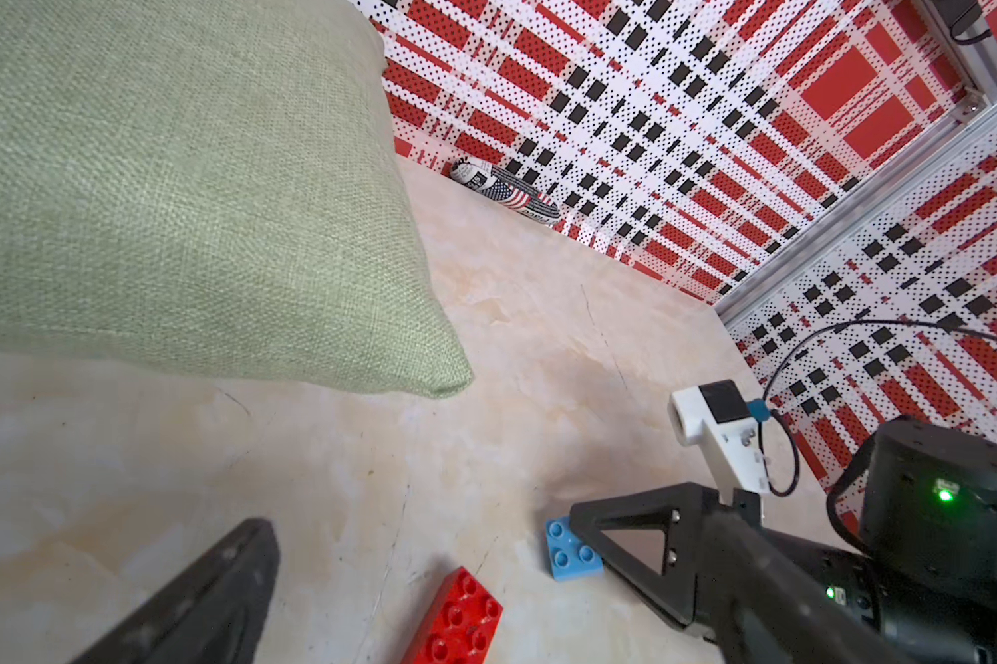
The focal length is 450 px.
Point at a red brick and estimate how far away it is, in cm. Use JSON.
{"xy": [451, 633], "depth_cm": 22.5}
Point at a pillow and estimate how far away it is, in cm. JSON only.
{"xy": [118, 134], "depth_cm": 15.4}
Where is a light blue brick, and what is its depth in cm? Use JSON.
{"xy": [563, 546], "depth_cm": 29.6}
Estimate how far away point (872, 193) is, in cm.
69.0
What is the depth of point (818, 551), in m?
0.248
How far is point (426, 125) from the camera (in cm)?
56.2
